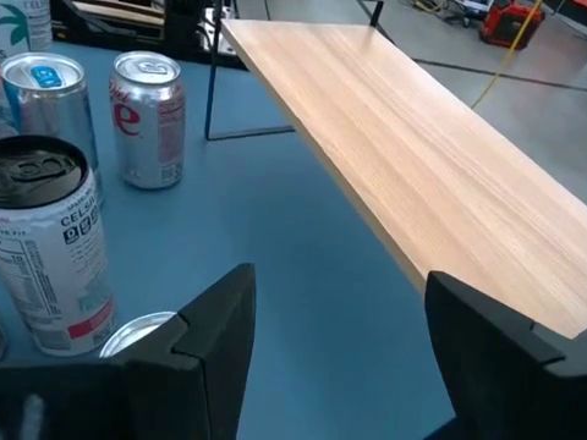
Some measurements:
If the blue-and-silver can located at 44,84 slid into the silver can located at 146,84, which way would the silver can located at 146,84 get knocked from the camera's view, left or right?
Answer: right
To crop the silver can located at 146,84 out of this picture while leaving the blue-and-silver can located at 44,84 in, which edge, left or right, should the crop come from?
Answer: right
